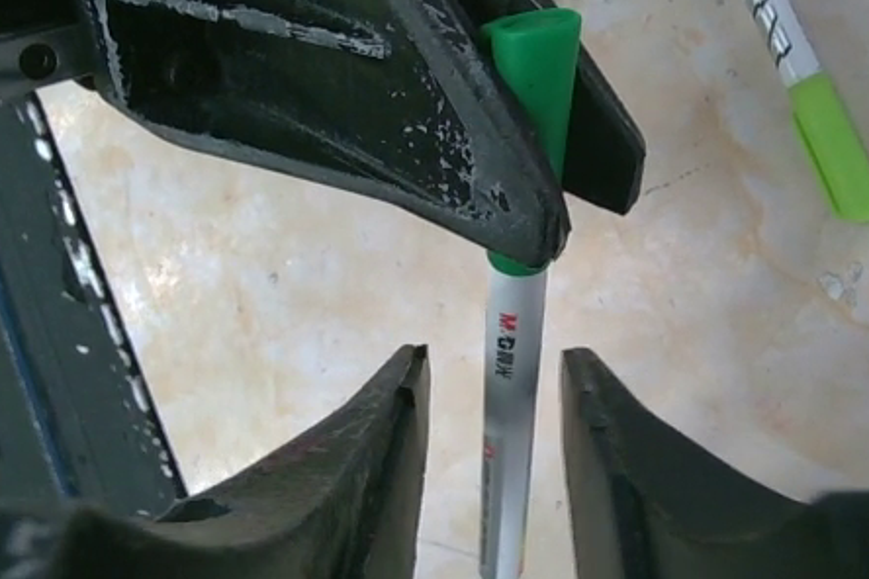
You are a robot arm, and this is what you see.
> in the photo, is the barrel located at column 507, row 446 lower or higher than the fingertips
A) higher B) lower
B
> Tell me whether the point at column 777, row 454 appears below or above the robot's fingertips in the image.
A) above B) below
B
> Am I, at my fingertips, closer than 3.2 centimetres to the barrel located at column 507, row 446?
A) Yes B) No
A
